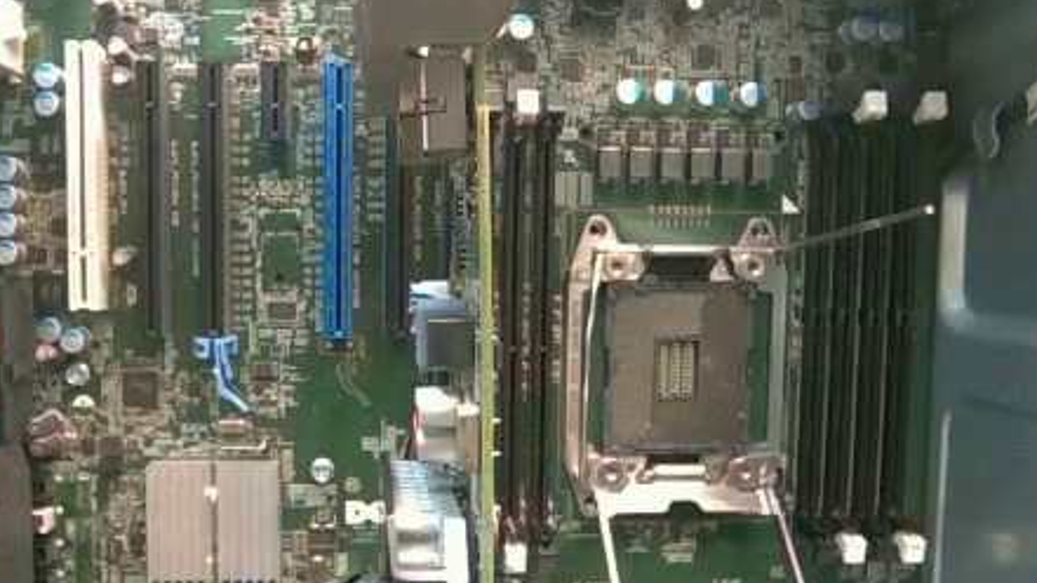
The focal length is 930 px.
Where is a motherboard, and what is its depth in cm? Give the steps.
Position in the image: (231, 250)
Edges: (31, 292), (927, 310)
Span in the image = sqrt((927 - 31)^2 + (310 - 292)^2) = 896 px
True span ≈ 30.6 cm
Distance = focal length * true span / span in the image = 930 * 30.6 / 896 = 31.8 cm
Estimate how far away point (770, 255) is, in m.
0.314
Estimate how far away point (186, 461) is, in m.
0.313
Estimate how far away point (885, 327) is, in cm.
31.8
